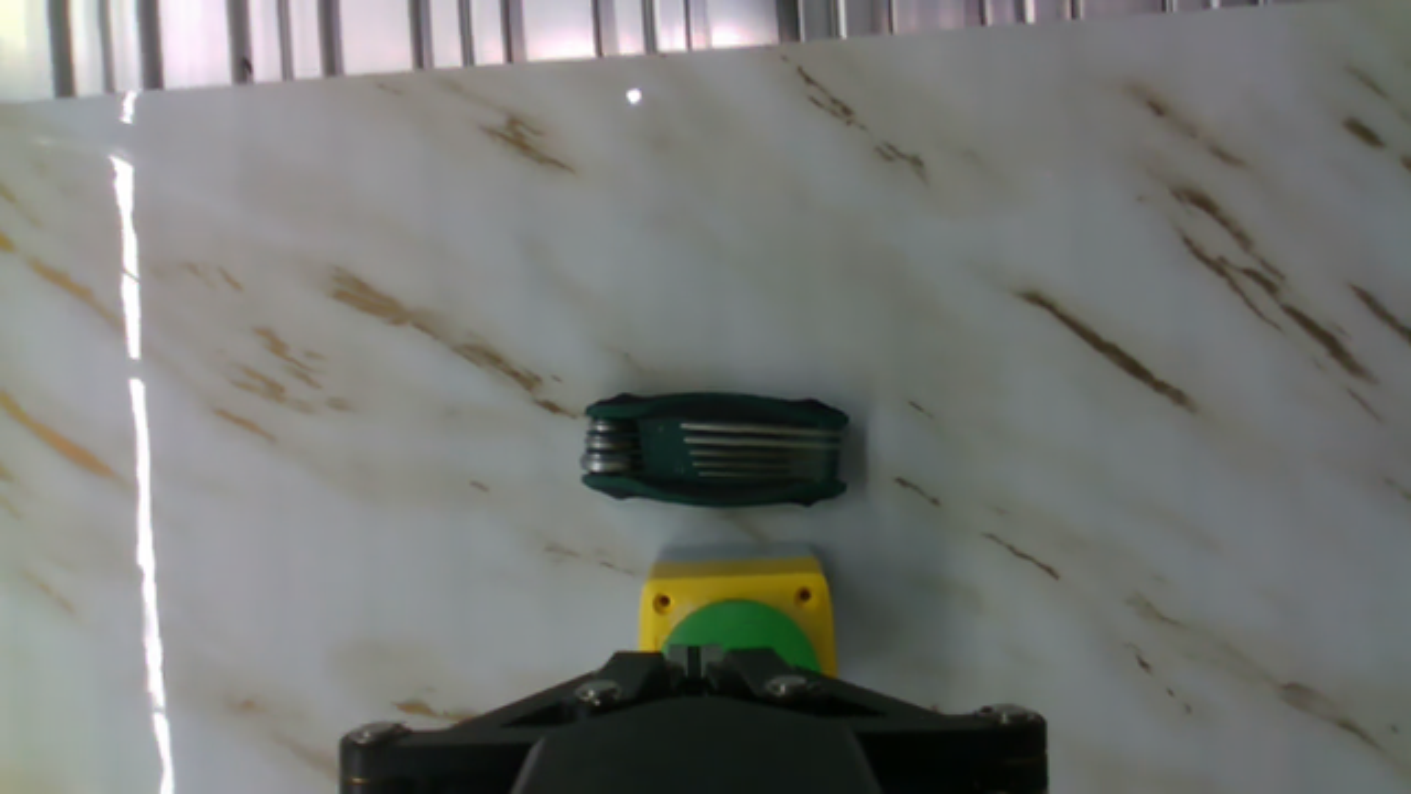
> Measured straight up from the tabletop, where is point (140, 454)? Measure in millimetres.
roughly 0 mm
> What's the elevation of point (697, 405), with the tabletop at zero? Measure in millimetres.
roughly 16 mm
